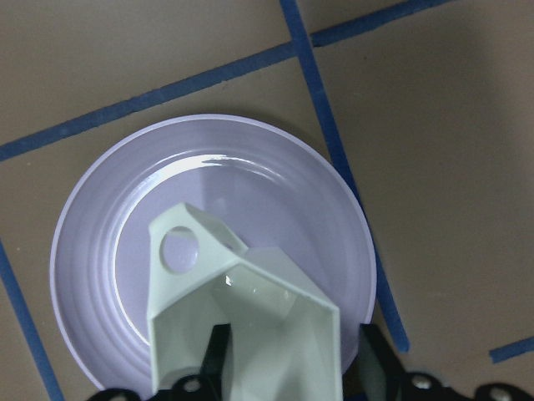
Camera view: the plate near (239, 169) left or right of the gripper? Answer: Left
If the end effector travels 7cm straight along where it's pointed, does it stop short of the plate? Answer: Yes
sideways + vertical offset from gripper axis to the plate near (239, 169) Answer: Left 3.1cm and up 6.9cm
